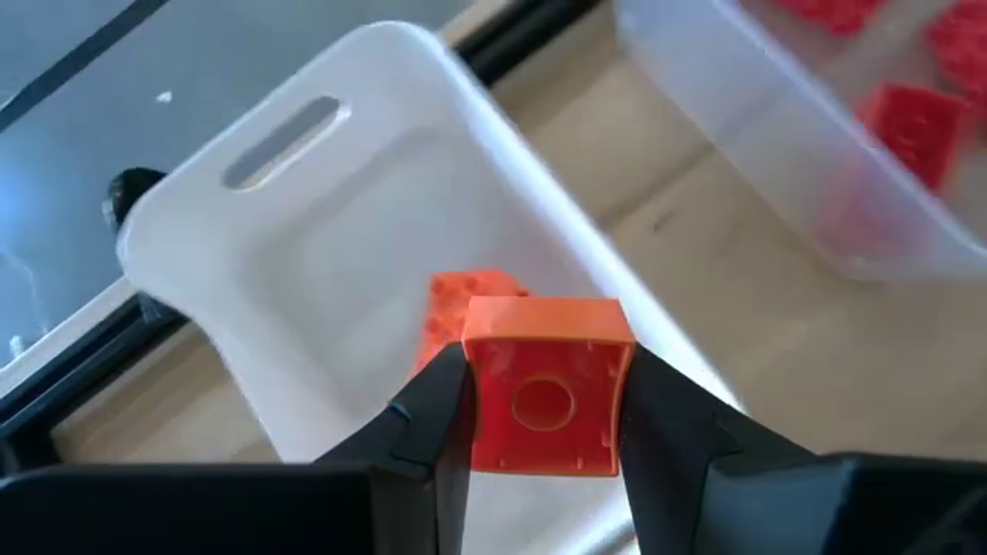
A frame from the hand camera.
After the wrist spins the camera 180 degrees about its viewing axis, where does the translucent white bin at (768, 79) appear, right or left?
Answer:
left
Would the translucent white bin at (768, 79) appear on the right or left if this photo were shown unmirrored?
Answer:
right
